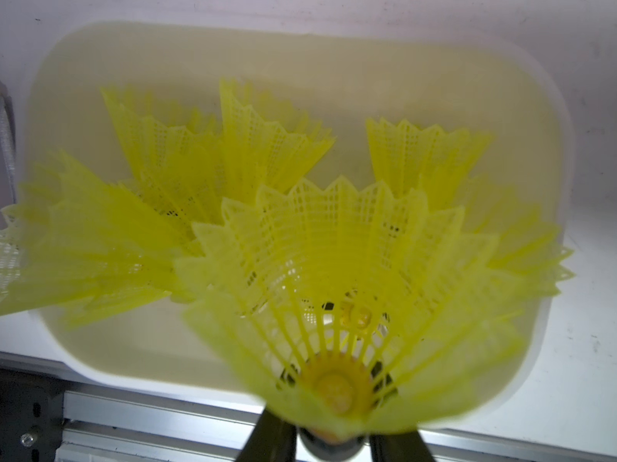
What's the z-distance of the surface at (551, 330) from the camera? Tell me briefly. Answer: About 168 mm.
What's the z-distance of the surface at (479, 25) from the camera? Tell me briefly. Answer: About 156 mm.
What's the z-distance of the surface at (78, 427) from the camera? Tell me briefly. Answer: About 220 mm.
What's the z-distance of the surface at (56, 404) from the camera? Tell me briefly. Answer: About 211 mm.
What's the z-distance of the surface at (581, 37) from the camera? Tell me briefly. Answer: About 150 mm.
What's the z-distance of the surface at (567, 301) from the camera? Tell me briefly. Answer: About 165 mm.
